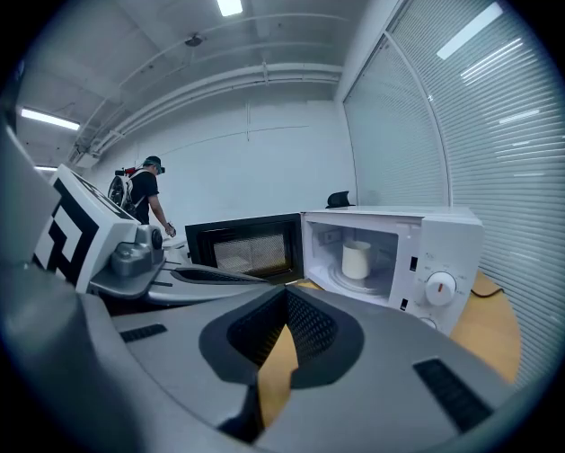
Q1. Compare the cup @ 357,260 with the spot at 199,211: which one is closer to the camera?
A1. The cup @ 357,260

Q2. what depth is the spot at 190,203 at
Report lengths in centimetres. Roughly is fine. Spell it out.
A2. One hundred ninety centimetres

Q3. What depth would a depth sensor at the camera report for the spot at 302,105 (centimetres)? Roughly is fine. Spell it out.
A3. One hundred seventy-one centimetres

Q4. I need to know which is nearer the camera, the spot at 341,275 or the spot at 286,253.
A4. The spot at 341,275

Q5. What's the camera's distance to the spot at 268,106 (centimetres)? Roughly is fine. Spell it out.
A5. One hundred seventy-two centimetres

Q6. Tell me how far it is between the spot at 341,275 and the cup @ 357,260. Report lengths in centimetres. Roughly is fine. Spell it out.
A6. Eight centimetres

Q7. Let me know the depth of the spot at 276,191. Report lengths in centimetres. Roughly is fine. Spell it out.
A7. One hundred eighty-eight centimetres

